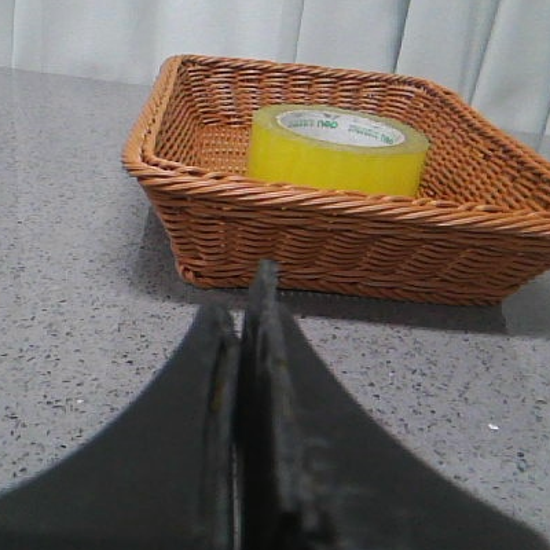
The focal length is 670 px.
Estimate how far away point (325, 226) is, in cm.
30.3
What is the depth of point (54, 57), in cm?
75.8
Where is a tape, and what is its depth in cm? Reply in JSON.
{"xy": [337, 149], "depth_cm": 37.8}
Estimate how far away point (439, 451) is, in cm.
25.0
